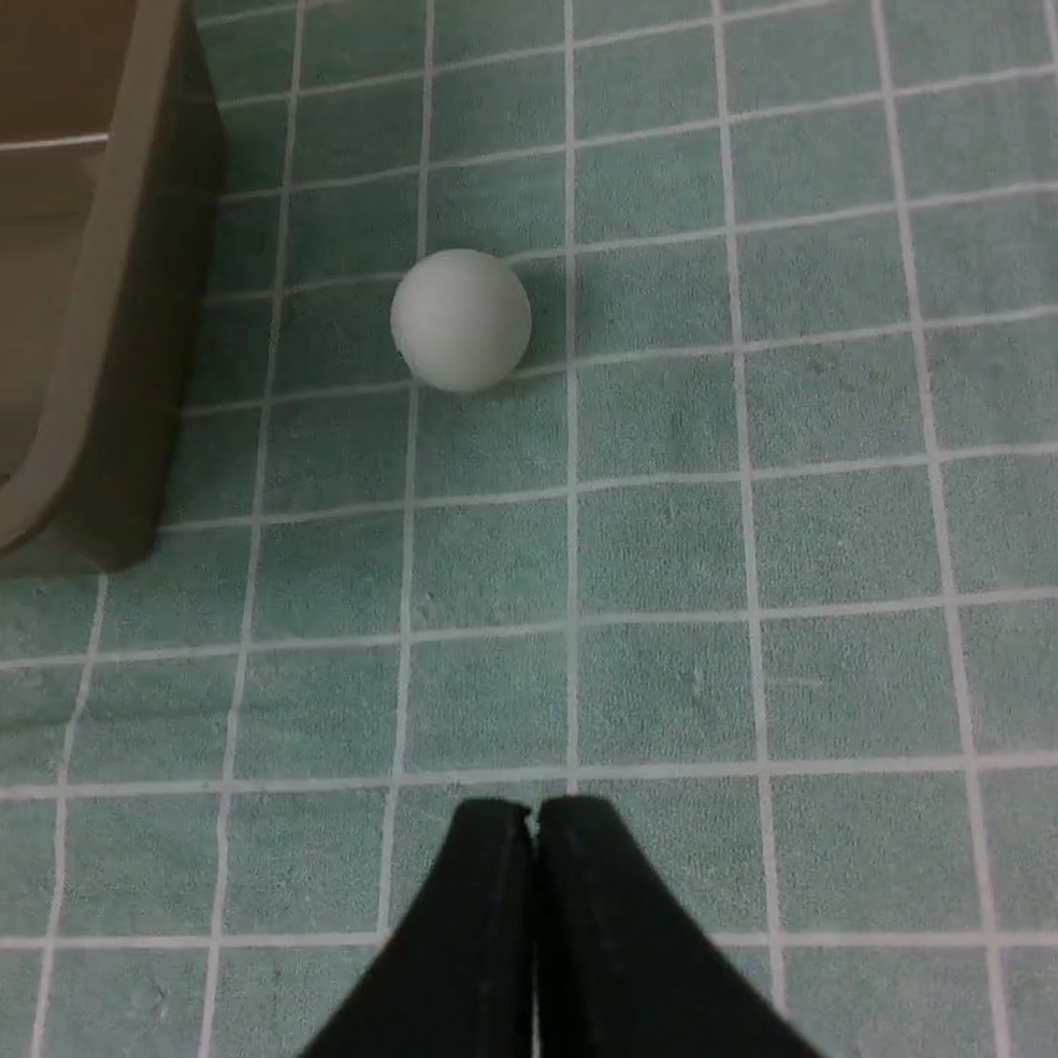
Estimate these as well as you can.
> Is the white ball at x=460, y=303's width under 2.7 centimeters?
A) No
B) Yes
A)
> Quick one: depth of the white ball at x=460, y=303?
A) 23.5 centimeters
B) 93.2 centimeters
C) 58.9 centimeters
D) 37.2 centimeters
D)
